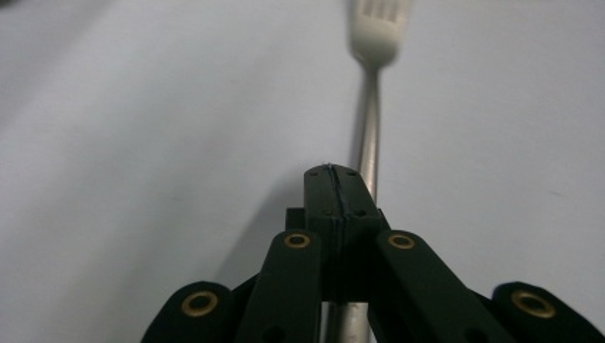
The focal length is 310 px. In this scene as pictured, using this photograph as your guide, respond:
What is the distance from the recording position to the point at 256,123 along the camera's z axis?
12.0 centimetres

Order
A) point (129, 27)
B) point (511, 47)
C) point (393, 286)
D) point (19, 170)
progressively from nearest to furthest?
point (393, 286) < point (19, 170) < point (129, 27) < point (511, 47)

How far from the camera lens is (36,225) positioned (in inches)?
3.91

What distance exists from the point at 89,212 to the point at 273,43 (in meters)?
0.095

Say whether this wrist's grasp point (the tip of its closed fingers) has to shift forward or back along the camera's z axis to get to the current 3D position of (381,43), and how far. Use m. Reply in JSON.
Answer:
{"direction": "forward", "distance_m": 0.026}

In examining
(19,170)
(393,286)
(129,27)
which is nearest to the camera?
(393,286)

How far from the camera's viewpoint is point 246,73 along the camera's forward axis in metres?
0.126

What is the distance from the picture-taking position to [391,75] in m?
0.135

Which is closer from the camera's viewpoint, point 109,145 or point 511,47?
point 109,145

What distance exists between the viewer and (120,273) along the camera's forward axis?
0.098 metres

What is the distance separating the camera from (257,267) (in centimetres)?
10.3

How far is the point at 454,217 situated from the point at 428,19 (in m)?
0.096

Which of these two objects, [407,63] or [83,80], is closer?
[83,80]

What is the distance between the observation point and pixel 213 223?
106mm

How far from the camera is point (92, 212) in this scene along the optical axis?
0.337ft

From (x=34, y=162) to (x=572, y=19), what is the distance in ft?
0.821

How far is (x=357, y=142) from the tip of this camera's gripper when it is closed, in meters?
0.024

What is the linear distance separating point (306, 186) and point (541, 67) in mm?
139

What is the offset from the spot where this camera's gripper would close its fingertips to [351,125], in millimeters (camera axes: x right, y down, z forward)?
(10, -26, 11)

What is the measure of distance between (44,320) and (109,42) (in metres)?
0.101

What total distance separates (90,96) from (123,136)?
0.021 m

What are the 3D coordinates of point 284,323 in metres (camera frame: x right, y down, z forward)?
(-0.003, 0.024, 0.049)

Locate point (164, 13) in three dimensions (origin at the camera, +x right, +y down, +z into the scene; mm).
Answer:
(-58, -67, 130)

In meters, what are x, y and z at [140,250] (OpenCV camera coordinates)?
(-0.053, 0.026, 0.101)

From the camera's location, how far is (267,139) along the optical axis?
0.118 m

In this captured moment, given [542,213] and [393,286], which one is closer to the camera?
[393,286]

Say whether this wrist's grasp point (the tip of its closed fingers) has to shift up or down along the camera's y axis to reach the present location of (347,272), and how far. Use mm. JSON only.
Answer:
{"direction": "down", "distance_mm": 17}
